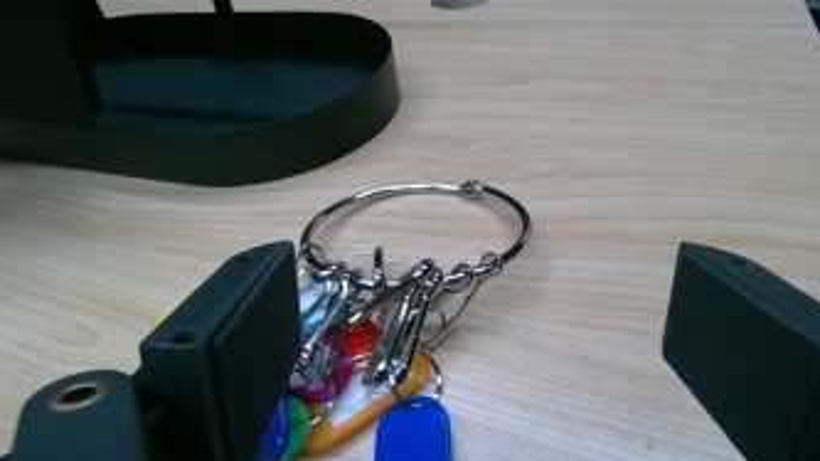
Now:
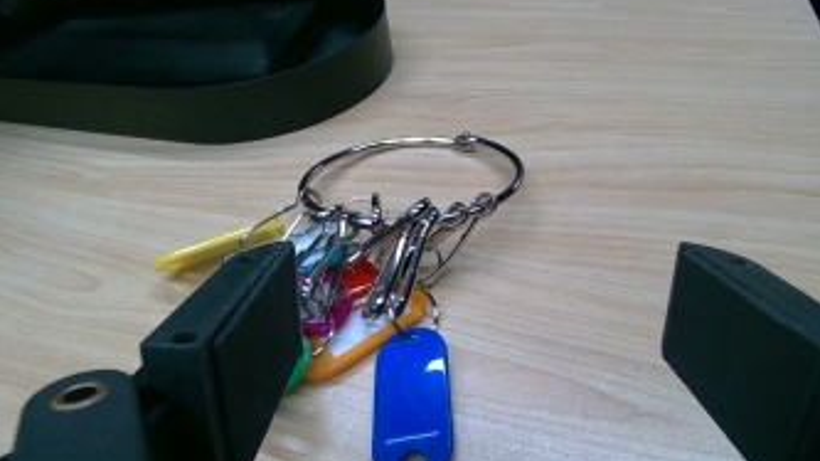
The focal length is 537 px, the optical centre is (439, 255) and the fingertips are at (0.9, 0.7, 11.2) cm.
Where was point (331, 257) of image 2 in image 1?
[332, 319]
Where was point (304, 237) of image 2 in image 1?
[306, 293]
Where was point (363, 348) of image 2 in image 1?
[363, 417]
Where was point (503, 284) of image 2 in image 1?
[509, 347]
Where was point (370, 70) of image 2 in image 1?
[376, 112]
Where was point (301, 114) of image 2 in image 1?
[306, 157]
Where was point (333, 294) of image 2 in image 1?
[333, 358]
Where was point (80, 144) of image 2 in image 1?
[85, 184]
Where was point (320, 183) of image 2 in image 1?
[323, 233]
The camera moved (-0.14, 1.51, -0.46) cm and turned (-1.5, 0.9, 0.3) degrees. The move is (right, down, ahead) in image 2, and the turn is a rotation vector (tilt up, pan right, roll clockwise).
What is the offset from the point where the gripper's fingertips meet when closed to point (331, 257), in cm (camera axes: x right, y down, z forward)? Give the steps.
Match in image 1: (332, 319)
Lens distortion: small
Without the rotation = (332, 319) rotated by (1.5, -0.9, -0.3) degrees = (324, 306)
Parallax in y = 306 - 257 = 49 px
Pixels from centre = 306 - 255 = 51 px
Depth = (focal length × move down - pixels from centre × move ahead) / parallax = (537 × 1.51 - 51 × (-0.46)) / 49 = (810.87 - (-23.46)) / 49 = 834.33 / 49 = 17.0 cm
Right of the camera = (x - centre x) × depth / focal length = (331 - 439) × 17.0 / 537 = -3.4 cm
Down from the camera = (y - centre y) × depth / focal length = (257 - 255) × 17.0 / 537 = 0.1 cm
Offset = (right, down, depth) - fingertips = (-3.4, 0.1, 17.0) - (0.9, 0.7, 11.2) = (-4.3, -0.6, 5.8) cm
Would the fingertips close on that exact spot? no
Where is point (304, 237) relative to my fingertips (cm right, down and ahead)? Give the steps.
Match in image 1: (306, 293)
Lens distortion: small
Without the rotation = (306, 293) rotated by (1.5, -0.9, -0.3) degrees = (297, 280)
Parallax in y = 280 - 237 = 43 px
Pixels from centre = 280 - 255 = 25 px
Depth = (focal length × move down - pixels from centre × move ahead) / parallax = (537 × 1.51 - 25 × (-0.46)) / 43 = (810.87 - (-11.5)) / 43 = 822.37 / 43 = 19.1 cm
Right of the camera = (x - centre x) × depth / focal length = (304 - 439) × 19.1 / 537 = -4.8 cm
Down from the camera = (y - centre y) × depth / focal length = (237 - 255) × 19.1 / 537 = -0.6 cm
Offset = (right, down, depth) - fingertips = (-4.8, -0.6, 19.1) - (0.9, 0.7, 11.2) = (-5.7, -1.3, 7.9) cm
Would the fingertips close on that exact spot? no
